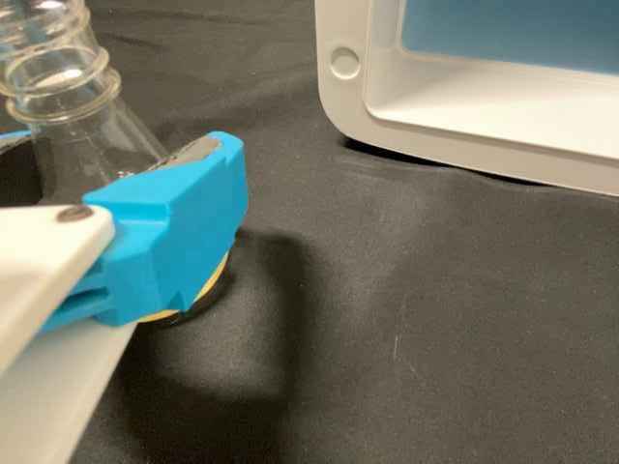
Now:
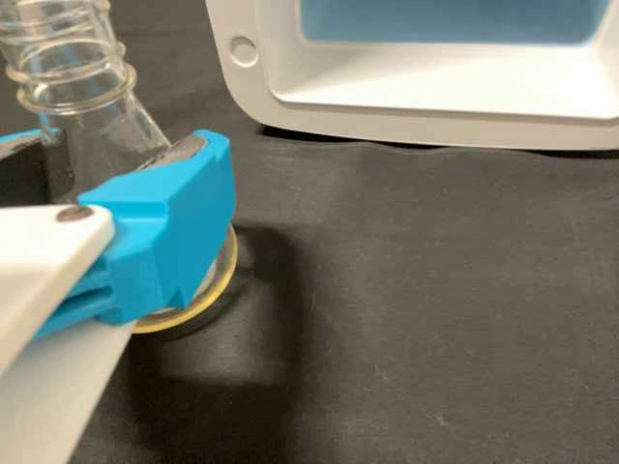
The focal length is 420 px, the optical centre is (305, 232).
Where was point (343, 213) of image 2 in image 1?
[430, 247]
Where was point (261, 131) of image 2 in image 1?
[345, 144]
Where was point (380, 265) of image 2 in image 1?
[469, 313]
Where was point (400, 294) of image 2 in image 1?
[490, 350]
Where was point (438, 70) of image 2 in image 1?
[549, 100]
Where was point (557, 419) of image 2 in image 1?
out of view
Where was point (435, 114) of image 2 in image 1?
[543, 151]
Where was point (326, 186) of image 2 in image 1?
[412, 213]
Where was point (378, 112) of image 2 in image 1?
[478, 141]
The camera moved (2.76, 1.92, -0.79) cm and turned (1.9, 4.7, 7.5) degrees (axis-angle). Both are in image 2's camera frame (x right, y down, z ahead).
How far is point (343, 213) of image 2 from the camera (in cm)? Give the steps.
Match in image 1: (430, 247)
Lens distortion: small
Without the rotation = (430, 247) rotated by (-1.9, -4.7, -7.5) degrees = (395, 247)
Shift in x = 395 - 343 = 52 px
Pixels from centre = 395 - 305 = 90 px
Depth = (focal length * move right - pixels from centre * move ahead) / shift = (420 * 2.76 - 90 * (-0.79)) / 52 = (1159.2 - (-71.1)) / 52 = 1230.3 / 52 = 23.7 cm
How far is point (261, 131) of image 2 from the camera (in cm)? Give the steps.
Match in image 1: (345, 144)
Lens distortion: small
Without the rotation = (345, 144) rotated by (-1.9, -4.7, -7.5) degrees = (300, 157)
Shift in x = 300 - 261 = 39 px
Pixels from centre = 300 - 305 = -5 px
Depth = (focal length * move right - pixels from centre * move ahead) / shift = (420 * 2.76 - (-5) * (-0.79)) / 39 = (1159.2 - 3.95) / 39 = 1155.25 / 39 = 29.6 cm
